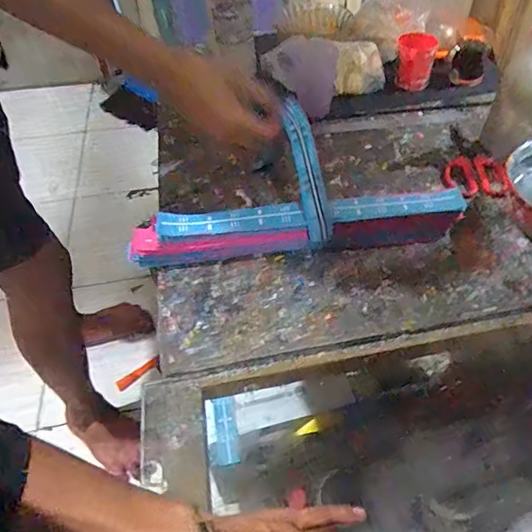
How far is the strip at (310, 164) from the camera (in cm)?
60.3
